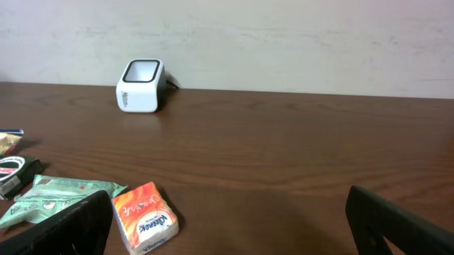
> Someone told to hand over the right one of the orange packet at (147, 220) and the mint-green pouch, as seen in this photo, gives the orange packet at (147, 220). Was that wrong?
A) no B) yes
A
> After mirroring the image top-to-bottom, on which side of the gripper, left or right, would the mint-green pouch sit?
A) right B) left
B
